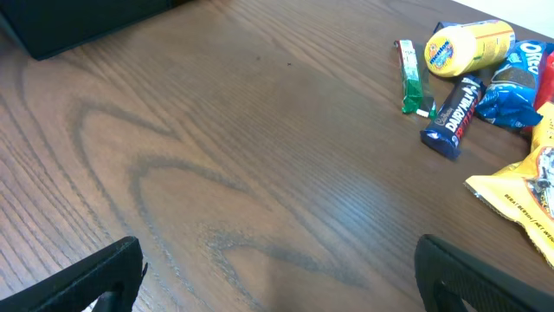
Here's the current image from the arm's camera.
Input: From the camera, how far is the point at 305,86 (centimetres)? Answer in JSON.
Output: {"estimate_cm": 31.3}
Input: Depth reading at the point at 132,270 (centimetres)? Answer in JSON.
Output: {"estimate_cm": 9.0}
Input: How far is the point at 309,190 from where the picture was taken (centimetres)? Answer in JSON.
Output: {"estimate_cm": 23.6}
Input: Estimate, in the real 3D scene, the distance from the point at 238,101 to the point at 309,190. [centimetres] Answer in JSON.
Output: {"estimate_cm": 12.0}
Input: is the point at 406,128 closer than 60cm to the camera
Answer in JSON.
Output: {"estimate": true}
